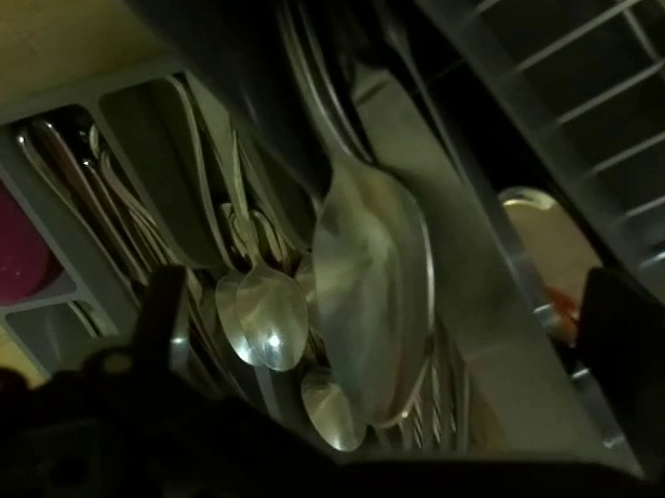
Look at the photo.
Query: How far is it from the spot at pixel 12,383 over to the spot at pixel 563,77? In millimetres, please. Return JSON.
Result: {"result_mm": 249}
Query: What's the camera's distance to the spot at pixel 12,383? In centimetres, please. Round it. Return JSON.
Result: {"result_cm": 10}
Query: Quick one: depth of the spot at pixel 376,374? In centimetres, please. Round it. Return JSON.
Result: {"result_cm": 18}
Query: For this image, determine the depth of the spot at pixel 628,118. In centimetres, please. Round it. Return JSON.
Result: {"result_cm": 31}
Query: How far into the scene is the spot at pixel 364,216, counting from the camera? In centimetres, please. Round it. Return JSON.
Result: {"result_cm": 18}
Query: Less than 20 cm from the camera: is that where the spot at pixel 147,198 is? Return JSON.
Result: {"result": false}
